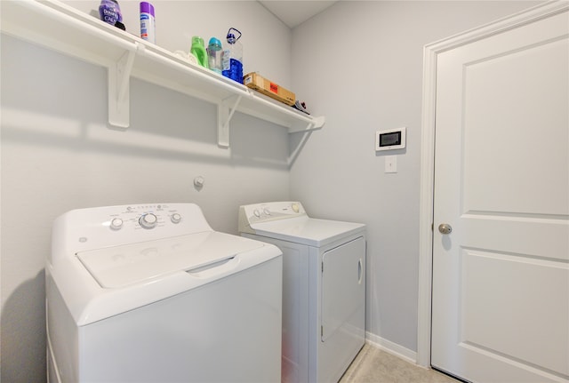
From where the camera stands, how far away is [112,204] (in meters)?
1.16

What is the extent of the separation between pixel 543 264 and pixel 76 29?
238cm

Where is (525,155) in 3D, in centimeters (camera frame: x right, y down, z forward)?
(126, -19, 121)

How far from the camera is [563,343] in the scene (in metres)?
1.14

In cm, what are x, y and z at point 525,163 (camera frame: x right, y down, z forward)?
(126, -14, 121)

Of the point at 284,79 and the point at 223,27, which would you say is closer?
the point at 223,27

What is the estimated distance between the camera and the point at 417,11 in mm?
1506

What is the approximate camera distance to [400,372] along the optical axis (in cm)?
145

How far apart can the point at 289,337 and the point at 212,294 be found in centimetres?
78

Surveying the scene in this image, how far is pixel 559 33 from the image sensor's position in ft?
3.70

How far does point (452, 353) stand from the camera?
1.42 m

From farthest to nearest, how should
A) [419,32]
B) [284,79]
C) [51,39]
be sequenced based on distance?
[284,79] → [419,32] → [51,39]

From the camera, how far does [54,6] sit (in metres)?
0.80

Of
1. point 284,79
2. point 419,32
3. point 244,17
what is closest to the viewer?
point 419,32

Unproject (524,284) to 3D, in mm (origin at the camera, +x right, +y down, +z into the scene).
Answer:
(1272, 496, 1225)

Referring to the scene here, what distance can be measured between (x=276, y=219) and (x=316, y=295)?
661 mm

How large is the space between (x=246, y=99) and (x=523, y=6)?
1.58m

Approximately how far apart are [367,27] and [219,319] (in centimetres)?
209

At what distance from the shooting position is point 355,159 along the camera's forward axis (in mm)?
1795

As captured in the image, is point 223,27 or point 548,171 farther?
point 223,27

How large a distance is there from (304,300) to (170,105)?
4.43 feet

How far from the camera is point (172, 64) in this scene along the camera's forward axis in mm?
1080

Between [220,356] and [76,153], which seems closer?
[220,356]
